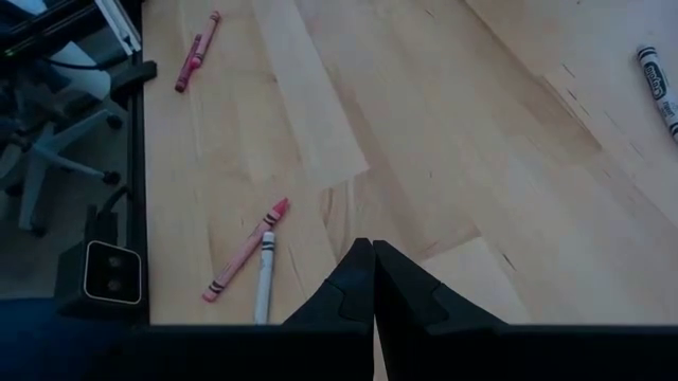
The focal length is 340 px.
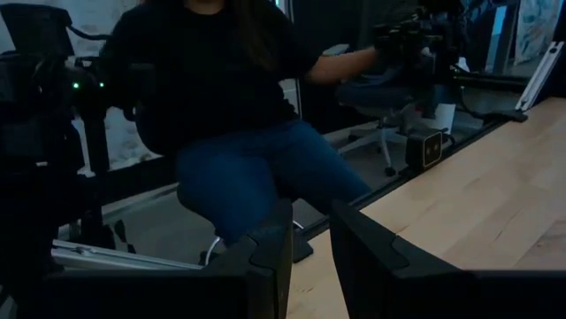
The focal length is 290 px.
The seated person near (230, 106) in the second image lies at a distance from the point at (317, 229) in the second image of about 39.8 centimetres.
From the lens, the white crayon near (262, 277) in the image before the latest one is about 23.9 centimetres away.
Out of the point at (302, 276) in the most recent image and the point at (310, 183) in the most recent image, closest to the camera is the point at (302, 276) in the most recent image.
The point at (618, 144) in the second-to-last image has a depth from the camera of 21.5 centimetres.
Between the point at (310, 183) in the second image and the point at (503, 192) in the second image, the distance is 38.5 centimetres.
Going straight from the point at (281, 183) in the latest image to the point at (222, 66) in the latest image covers 29.6 centimetres.
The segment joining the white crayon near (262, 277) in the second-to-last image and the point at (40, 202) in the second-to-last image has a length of 200.0 centimetres.
